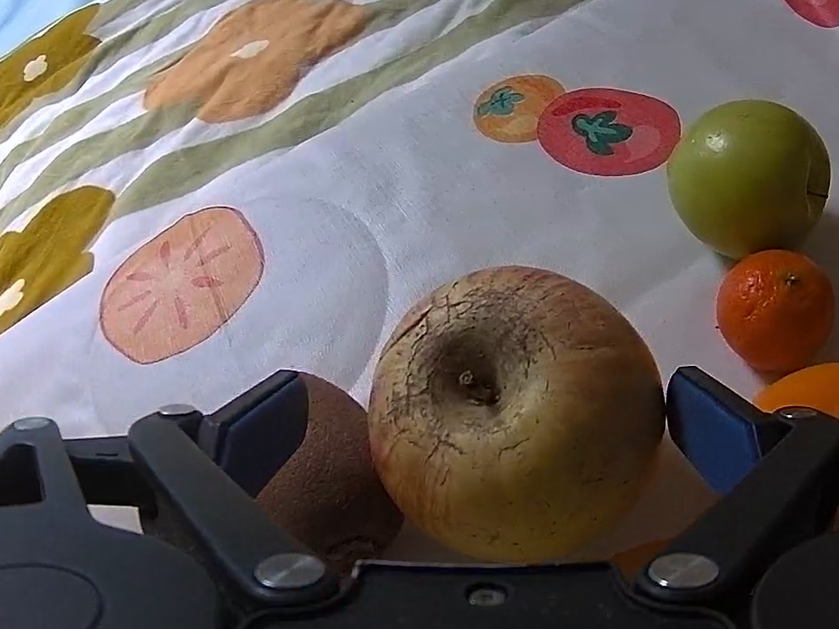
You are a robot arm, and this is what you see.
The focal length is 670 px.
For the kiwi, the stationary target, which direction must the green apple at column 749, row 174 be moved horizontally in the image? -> Left
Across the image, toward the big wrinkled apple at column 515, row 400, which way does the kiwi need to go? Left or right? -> Right
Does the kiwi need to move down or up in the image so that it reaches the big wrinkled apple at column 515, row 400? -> Up
